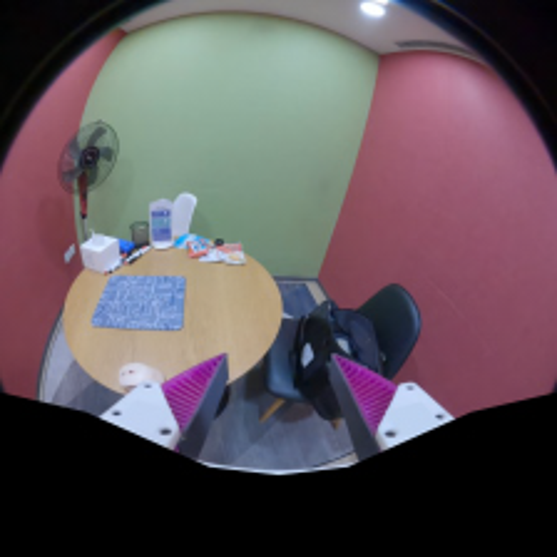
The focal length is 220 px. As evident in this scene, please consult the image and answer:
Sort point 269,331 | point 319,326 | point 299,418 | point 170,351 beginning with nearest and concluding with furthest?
point 170,351 → point 269,331 → point 319,326 → point 299,418

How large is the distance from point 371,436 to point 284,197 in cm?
177.3

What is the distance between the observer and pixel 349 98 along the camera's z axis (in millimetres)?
1251

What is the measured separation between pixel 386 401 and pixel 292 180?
1.742 metres

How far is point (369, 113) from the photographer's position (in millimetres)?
1336

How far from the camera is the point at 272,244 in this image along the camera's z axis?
1916 mm

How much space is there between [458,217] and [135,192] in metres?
2.134

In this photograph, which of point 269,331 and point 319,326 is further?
point 319,326

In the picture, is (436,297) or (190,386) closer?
(190,386)

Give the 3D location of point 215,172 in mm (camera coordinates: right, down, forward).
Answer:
(-472, -776, 1429)

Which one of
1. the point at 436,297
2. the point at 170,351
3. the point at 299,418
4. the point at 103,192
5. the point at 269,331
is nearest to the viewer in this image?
the point at 170,351

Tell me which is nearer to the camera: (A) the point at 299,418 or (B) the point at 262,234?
(A) the point at 299,418

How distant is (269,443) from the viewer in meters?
0.883

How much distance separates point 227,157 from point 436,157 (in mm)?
1415

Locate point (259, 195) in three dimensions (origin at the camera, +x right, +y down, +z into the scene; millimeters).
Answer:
(-150, -650, 1626)

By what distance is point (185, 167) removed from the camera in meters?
1.337

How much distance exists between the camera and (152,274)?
0.686 meters

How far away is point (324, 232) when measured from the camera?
1969 millimetres

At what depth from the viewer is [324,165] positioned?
5.212 feet

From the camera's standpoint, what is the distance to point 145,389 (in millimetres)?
83

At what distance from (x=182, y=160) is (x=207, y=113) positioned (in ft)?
1.311

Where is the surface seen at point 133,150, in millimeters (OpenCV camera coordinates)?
(-1077, -940, 1107)

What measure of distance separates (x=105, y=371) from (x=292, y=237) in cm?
175.7
